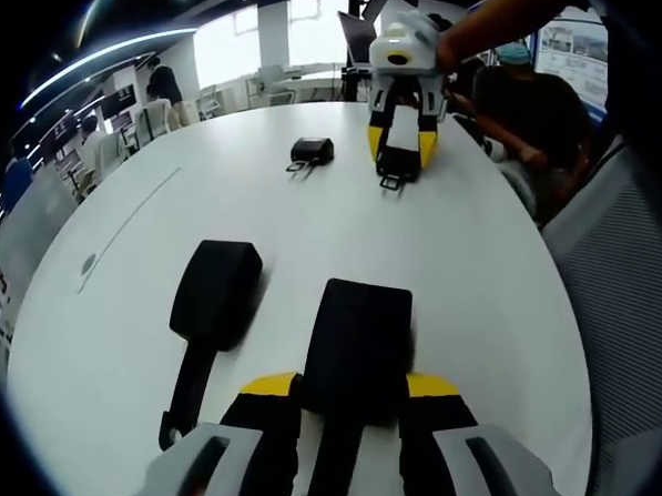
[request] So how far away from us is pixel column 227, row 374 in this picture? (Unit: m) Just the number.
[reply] 0.121
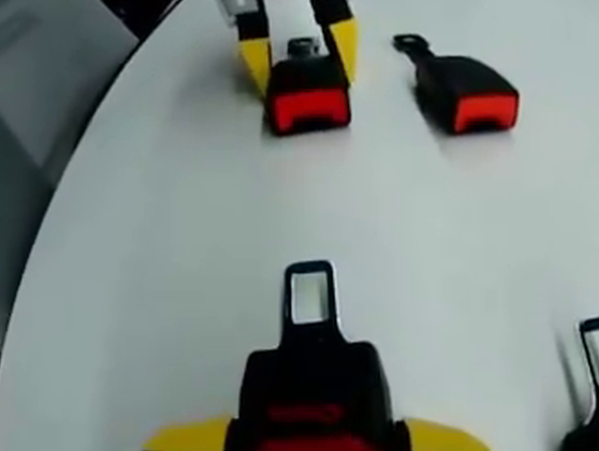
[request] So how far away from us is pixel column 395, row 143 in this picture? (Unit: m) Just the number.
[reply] 0.218
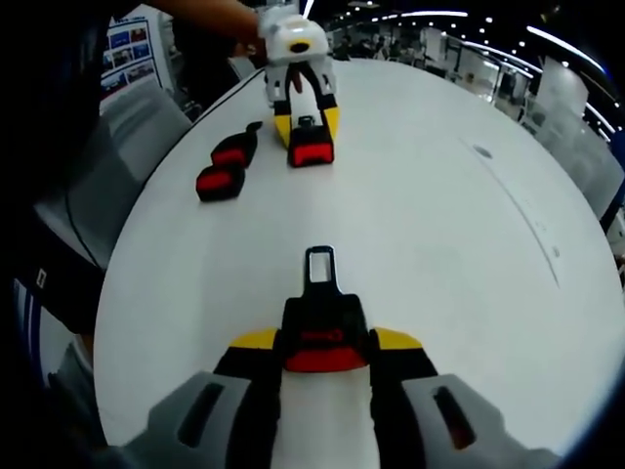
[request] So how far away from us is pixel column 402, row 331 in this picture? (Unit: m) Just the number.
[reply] 0.123
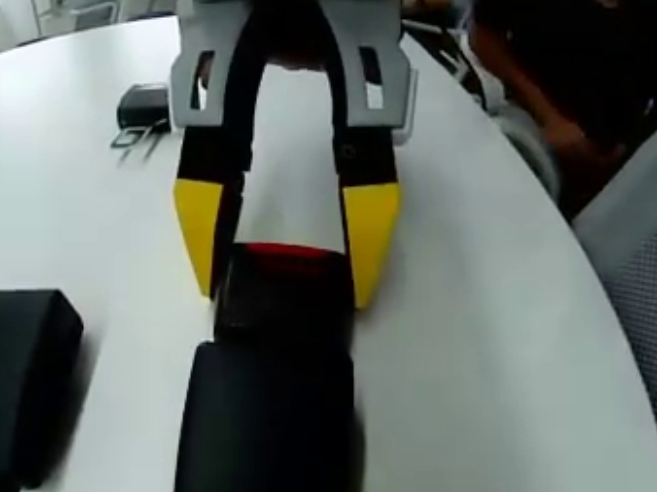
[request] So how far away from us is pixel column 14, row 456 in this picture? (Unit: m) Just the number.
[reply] 0.087
